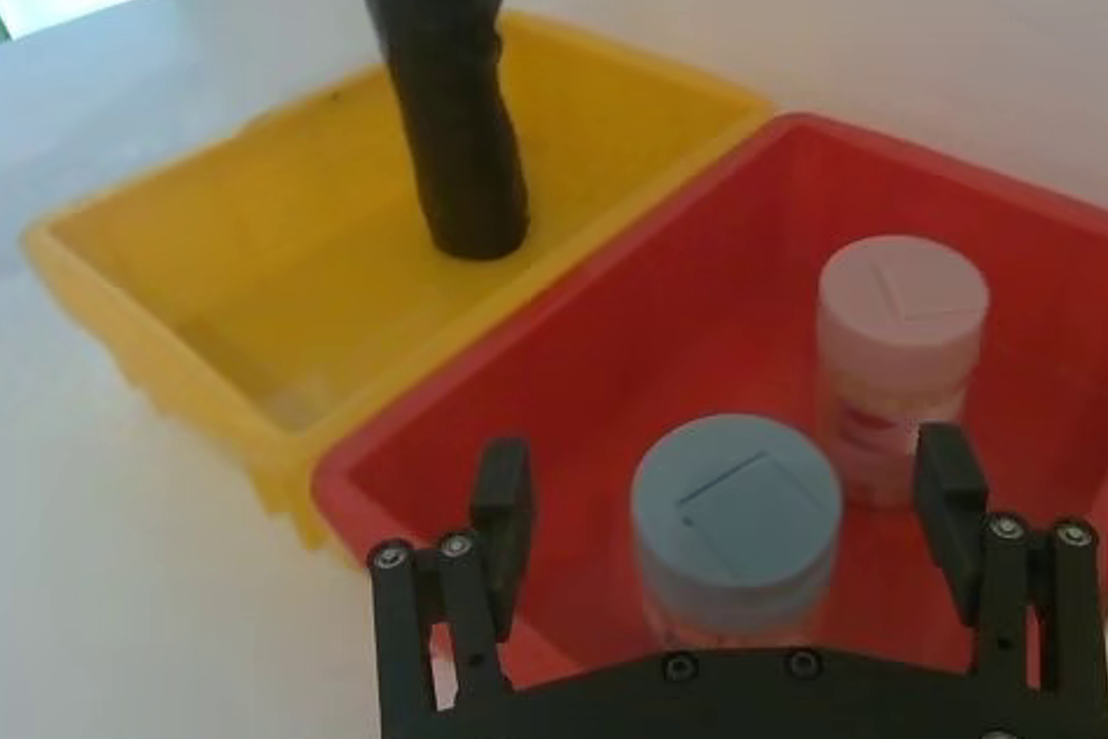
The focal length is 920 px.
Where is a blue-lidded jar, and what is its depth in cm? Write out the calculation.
Position in the image: (735, 522)
Opposite edges: (632, 528), (840, 528)
Apparent span = 840 - 632 = 208 px
Physical span ~ 4.9 cm
Depth = focal length * physical span / apparent span = 920 * 4.9 / 208 = 21.7 cm
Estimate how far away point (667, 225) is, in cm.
33.8
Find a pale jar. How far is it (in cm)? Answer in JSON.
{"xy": [896, 368], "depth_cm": 26.9}
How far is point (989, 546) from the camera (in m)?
0.144
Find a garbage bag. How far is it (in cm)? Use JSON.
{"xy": [452, 76], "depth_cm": 35.6}
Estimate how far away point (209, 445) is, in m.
0.345
